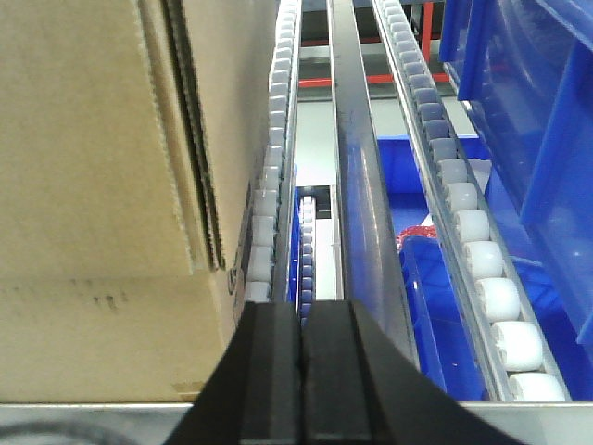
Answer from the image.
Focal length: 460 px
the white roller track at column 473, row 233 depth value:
357 mm
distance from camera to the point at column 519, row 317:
297 mm
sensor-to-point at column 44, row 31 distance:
127 mm
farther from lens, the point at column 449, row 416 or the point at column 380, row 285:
The point at column 380, row 285
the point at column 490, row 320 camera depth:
298 mm
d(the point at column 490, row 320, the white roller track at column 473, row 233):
80 mm
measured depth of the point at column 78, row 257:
175 mm
